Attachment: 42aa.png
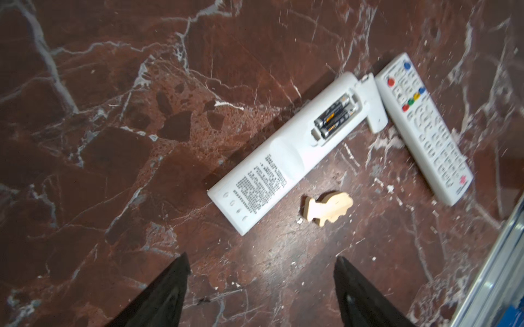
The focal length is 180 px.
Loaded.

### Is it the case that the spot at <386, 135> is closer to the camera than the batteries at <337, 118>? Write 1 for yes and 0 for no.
0

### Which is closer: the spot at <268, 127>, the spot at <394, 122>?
spot at <268, 127>

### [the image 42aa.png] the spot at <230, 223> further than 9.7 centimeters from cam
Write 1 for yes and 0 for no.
1

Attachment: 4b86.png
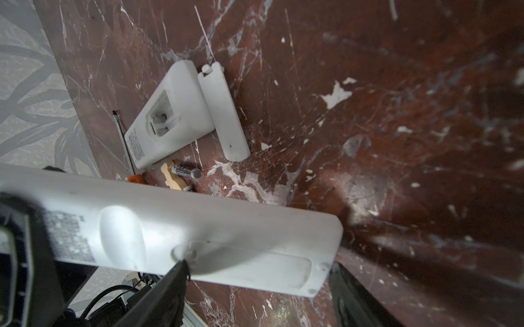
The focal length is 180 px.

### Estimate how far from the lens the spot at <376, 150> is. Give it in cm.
8.0

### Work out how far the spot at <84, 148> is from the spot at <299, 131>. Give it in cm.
74.5

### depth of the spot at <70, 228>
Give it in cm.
8.7

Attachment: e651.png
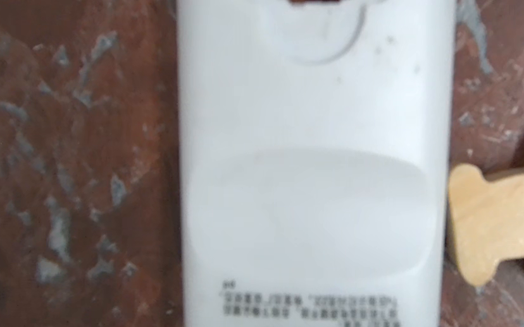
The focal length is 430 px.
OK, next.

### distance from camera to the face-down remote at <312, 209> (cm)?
7.2

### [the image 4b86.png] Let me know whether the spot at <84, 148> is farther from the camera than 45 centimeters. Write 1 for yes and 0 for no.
1

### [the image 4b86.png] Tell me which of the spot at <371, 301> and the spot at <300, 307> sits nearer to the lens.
spot at <371, 301>

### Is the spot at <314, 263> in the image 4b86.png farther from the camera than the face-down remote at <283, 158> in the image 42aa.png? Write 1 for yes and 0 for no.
0

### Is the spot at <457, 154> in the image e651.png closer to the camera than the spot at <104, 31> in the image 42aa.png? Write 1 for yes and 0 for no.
1

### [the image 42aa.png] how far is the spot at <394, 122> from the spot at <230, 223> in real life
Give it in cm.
22.0

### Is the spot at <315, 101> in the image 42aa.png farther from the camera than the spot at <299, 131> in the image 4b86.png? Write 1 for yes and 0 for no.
1

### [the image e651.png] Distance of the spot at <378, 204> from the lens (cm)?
7.0

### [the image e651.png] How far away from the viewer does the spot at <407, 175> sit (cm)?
6.9

